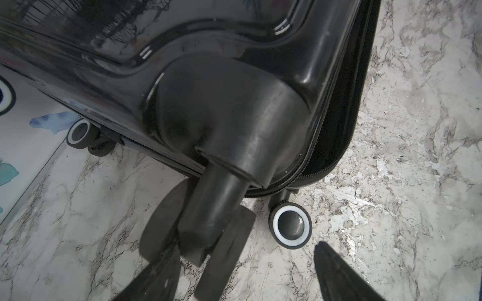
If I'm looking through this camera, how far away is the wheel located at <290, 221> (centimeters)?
About 23.0 cm
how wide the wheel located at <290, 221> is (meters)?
About 0.056 m
